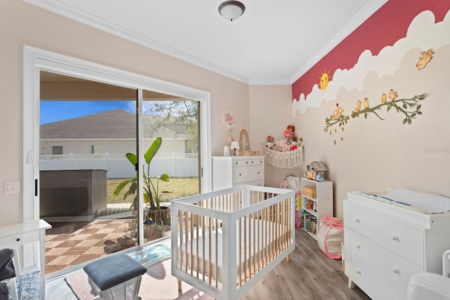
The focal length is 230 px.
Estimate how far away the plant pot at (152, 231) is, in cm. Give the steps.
Endpoints: (143, 231), (162, 231)
Actual size ~ 24.5 cm
Size in pixels = 162 - 143 = 19 px
Distance from the camera = focal length * actual size / size in pixels = 230 * 24.5 / 19 = 296.6 cm
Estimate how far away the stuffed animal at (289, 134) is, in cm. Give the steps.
Endpoints: (289, 124), (289, 142)
Actual size ~ 31.7 cm
Size in pixels = 142 - 124 = 18 px
Distance from the camera = focal length * actual size / size in pixels = 230 * 31.7 / 18 = 405.1 cm
